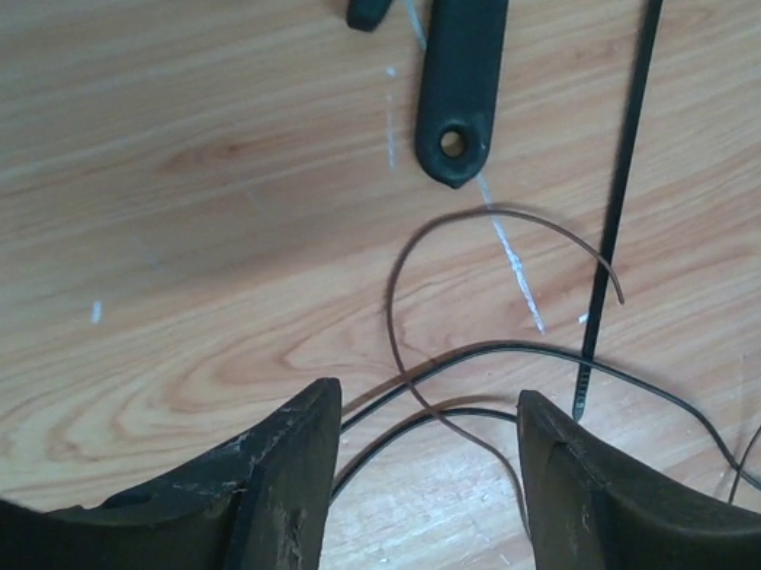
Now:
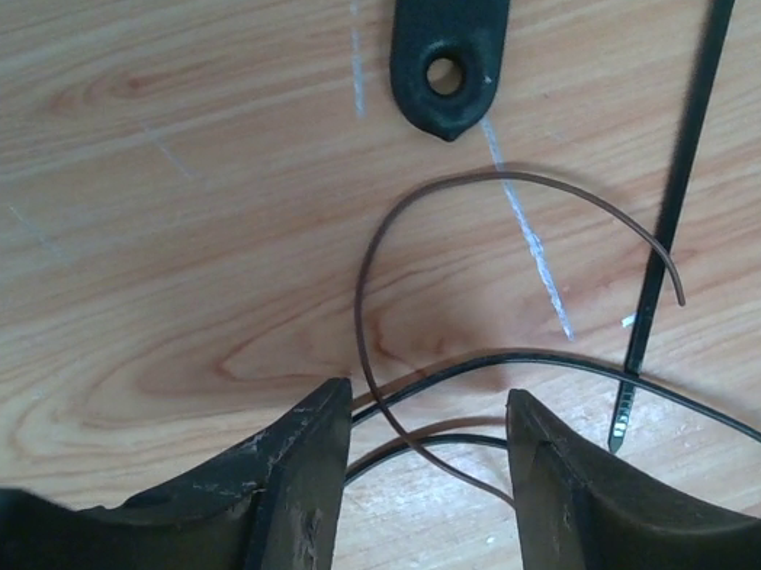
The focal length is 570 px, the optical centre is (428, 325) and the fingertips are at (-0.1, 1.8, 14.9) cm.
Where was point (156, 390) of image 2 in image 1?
[231, 380]
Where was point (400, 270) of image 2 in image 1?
[419, 282]
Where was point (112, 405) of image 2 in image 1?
[196, 392]
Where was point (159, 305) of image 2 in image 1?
[237, 312]
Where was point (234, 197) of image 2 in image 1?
[298, 230]
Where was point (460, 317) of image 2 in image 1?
[462, 317]
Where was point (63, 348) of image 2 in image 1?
[161, 348]
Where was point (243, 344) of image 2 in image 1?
[301, 341]
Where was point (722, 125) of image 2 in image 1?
[641, 176]
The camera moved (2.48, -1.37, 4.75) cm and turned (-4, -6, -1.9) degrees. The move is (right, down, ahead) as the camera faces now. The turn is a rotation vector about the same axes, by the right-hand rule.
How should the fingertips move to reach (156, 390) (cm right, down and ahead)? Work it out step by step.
In image 1: (231, 380)
Lens distortion: small
With the camera's turn undone = (231, 380) rotated by (4, 6, 1.9) degrees = (295, 334)
Disparity in x = 295 − 156 = 139 px
Pixels from centre = 295 − 428 = -133 px
Depth = (focal length × move right − pixels from centre × move ahead) ÷ disparity = (570 × 2.48 − (-133) × 4.75) ÷ 139 = (1413.6 − (-631.75)) ÷ 139 = 2045.35 ÷ 139 = 14.7 cm
Right of the camera = (x − centre x) × depth ÷ focal length = (156 − 428) × 14.7 ÷ 570 = -7.0 cm
Down from the camera = (y − centre y) × depth ÷ focal length = (390 − 325) × 14.7 ÷ 570 = 1.7 cm
From the fingertips = (right, down, depth) − fingertips = (-7.0, 1.7, 14.7) − (-0.1, 1.8, 14.9) = (-6.9, -0.1, -0.2) cm
Is that point where the fingertips would close? no
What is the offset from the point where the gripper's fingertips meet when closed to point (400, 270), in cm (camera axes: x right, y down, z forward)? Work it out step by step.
In image 1: (419, 282)
Lens distortion: small
With the camera's turn undone = (419, 282) rotated by (4, 6, 1.9) degrees = (481, 242)
Disparity in x = 481 − 400 = 81 px
Pixels from centre = 481 − 428 = 53 px
Depth = (focal length × move right − pixels from centre × move ahead) ÷ disparity = (570 × 2.48 − 53 × 4.75) ÷ 81 = (1413.6 − 251.75) ÷ 81 = 1161.85 ÷ 81 = 14.3 cm
Right of the camera = (x − centre x) × depth ÷ focal length = (400 − 428) × 14.3 ÷ 570 = -0.7 cm
Down from the camera = (y − centre y) × depth ÷ focal length = (270 − 325) × 14.3 ÷ 570 = -1.4 cm
From the fingertips = (right, down, depth) − fingertips = (-0.7, -1.4, 14.3) − (-0.1, 1.8, 14.9) = (-0.6, -3.2, -0.6) cm
Is that point where the fingertips would close? no
